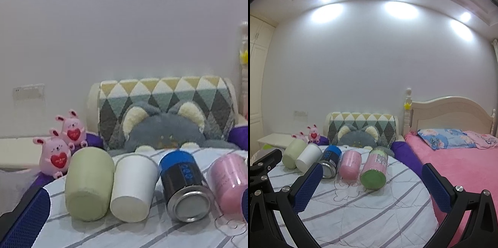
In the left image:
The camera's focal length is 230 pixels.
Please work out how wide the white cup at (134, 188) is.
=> Just about 2.2 inches.
